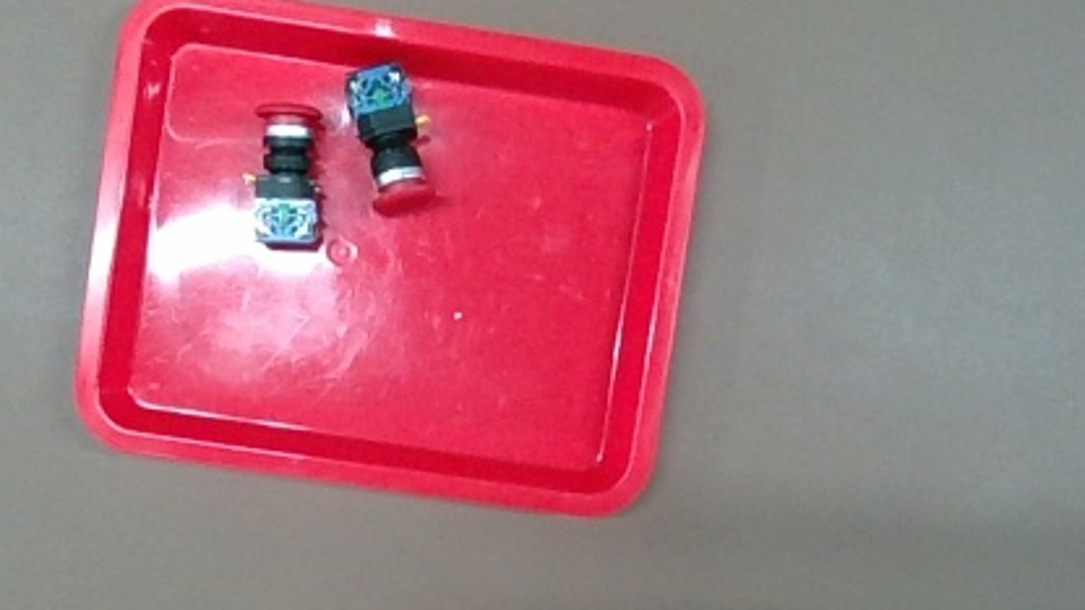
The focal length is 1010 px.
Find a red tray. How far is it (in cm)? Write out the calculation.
Pixel: (468, 345)
Endpoints: (100, 210), (675, 294)
Size in pixels = sqrt((675 - 100)**2 + (294 - 210)**2) = 581 px
Actual size ~ 32.9 cm
Distance from the camera = focal length * actual size / size in pixels = 1010 * 32.9 / 581 = 57.2 cm
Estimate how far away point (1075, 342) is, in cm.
62.1
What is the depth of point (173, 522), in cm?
60.3
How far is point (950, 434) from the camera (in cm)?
62.0
